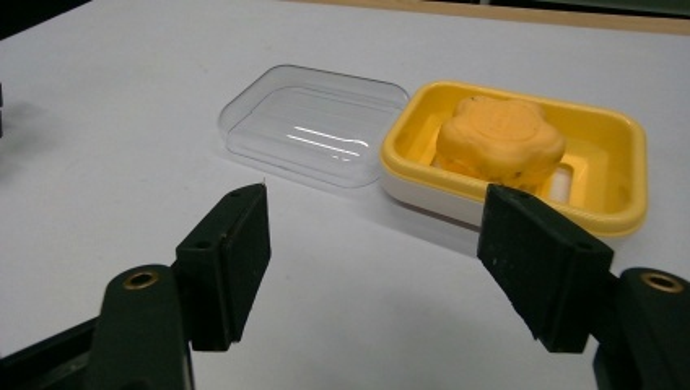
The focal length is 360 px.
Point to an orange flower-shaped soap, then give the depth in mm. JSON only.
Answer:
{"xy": [498, 138], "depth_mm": 180}

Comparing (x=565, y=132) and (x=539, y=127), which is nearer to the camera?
(x=539, y=127)

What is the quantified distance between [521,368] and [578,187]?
11.1 centimetres

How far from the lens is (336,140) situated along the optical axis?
262mm

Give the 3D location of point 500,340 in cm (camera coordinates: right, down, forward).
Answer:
(7.0, 6.6, 15.9)

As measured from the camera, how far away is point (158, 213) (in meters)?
0.23

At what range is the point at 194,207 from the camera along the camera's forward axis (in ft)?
0.76

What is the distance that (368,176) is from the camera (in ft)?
0.77

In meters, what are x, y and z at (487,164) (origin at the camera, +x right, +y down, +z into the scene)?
(0.072, -0.015, 0.178)

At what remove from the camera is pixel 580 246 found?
0.07 m

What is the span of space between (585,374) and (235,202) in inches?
6.26

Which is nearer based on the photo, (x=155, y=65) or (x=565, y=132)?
(x=565, y=132)

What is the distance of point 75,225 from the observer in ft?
0.75

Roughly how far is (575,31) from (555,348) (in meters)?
0.38

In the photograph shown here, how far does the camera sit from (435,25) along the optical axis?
378 millimetres

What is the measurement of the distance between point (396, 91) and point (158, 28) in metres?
0.33

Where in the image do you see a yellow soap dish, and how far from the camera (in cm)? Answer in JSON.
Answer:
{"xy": [614, 163], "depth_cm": 19.8}

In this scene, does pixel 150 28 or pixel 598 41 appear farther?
pixel 150 28

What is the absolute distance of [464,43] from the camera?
1.135ft
